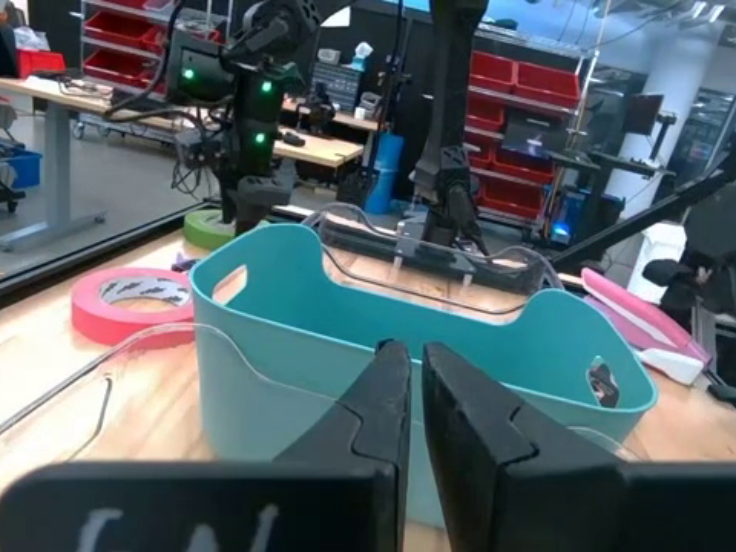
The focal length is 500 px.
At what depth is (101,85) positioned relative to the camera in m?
2.44

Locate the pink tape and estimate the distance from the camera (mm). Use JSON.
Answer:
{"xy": [131, 299], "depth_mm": 463}

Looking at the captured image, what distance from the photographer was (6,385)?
1.140 feet

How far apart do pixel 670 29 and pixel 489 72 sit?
4.761ft

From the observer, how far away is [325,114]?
10.950 feet

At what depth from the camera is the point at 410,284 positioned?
698 mm

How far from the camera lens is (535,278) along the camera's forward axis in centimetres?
75.0

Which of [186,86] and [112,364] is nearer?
[112,364]

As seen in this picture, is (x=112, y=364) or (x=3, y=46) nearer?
(x=112, y=364)

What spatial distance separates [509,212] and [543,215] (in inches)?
12.52

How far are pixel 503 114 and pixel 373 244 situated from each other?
12.307ft

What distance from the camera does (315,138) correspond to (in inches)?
93.70

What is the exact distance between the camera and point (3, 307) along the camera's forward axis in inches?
17.05

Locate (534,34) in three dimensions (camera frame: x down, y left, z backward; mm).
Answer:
(-2025, -1396, -4140)

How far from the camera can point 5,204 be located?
283.5 centimetres

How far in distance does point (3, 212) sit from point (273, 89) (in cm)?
290.2

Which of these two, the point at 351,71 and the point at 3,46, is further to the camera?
the point at 351,71

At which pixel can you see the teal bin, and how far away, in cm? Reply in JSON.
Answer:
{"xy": [293, 368], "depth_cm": 23.6}

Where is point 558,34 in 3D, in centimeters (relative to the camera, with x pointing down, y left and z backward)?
(-201.0, -159.0, -410.3)
